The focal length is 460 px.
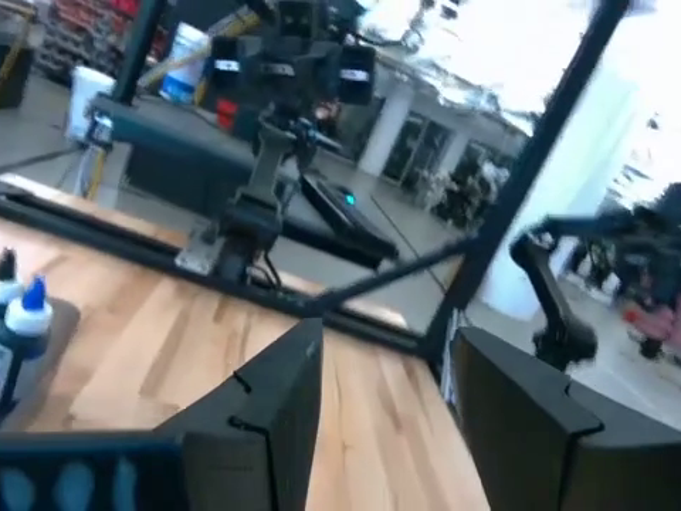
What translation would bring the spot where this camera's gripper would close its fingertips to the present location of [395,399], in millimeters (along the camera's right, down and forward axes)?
(64, 179, 523)

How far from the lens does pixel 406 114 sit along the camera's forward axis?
3986mm

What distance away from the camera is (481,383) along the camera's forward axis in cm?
8.6

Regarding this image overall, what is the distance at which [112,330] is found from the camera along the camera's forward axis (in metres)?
0.51

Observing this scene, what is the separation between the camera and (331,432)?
20.11 inches

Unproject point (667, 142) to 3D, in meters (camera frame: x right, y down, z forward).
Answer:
(2.268, -0.782, 3.121)

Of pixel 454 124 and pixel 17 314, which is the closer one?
pixel 17 314

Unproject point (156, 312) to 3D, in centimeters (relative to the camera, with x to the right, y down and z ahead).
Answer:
(-23.0, 7.2, 57.8)

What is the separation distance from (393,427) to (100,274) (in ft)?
1.40

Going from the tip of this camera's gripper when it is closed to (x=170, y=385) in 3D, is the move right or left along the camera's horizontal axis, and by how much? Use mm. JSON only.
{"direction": "left", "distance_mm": 186}

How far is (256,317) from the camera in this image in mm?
678

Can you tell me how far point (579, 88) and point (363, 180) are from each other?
352.0 cm

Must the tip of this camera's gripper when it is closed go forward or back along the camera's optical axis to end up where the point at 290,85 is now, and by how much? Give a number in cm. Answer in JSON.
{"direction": "forward", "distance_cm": 39.5}

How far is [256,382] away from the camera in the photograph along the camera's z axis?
0.07m

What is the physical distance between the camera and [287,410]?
0.215 feet

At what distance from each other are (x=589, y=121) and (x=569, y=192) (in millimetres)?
501

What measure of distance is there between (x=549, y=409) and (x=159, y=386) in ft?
1.52

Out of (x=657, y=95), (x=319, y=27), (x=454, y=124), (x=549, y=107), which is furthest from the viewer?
(x=454, y=124)

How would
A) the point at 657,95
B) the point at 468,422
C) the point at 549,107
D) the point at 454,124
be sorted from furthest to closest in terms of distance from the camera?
the point at 454,124 → the point at 657,95 → the point at 549,107 → the point at 468,422

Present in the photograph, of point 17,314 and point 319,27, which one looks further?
point 319,27

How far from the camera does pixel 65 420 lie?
38.0cm

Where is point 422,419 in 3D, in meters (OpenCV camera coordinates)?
(0.110, 0.221, 0.614)

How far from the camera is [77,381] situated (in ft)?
1.40

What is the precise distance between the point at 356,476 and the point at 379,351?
0.964 feet

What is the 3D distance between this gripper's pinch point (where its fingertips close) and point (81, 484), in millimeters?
80

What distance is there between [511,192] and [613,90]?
306.0 centimetres
